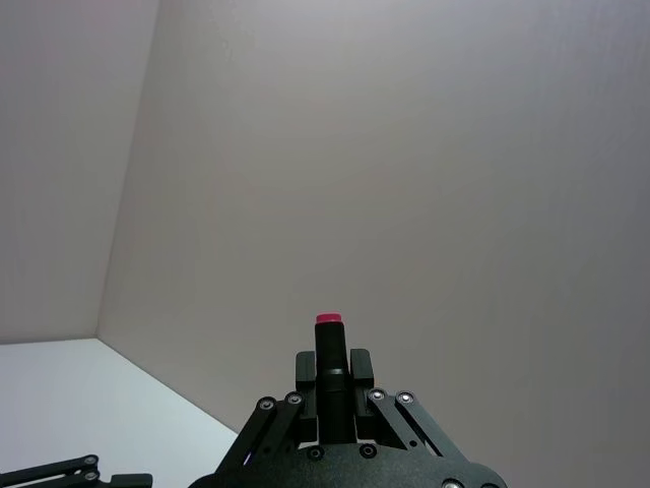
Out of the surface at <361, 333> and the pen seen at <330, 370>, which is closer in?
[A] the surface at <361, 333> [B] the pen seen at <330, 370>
B
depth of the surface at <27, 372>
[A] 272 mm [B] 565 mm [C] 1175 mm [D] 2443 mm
B
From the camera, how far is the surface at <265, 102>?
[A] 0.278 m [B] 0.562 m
B
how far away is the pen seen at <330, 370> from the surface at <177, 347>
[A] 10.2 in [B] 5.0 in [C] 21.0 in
C
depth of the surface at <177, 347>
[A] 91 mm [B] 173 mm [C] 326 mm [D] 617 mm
D
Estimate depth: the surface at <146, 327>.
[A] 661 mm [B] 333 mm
A
